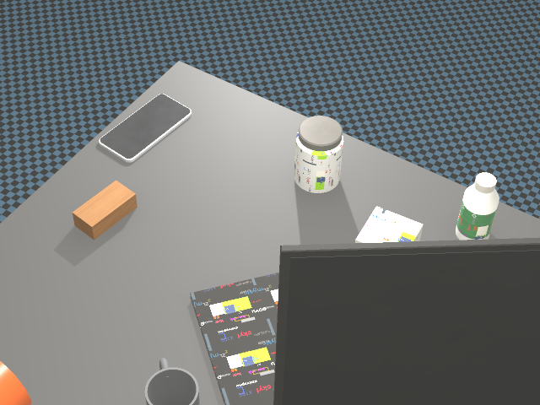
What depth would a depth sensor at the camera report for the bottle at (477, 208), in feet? ~4.8 feet
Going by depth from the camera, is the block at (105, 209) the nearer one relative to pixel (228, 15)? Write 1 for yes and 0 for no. 1
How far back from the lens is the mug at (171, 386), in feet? ~4.2 feet
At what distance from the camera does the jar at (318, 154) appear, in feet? ~5.0 feet
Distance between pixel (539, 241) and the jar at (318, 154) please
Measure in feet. ~2.1 feet
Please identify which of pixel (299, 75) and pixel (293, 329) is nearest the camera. pixel (293, 329)
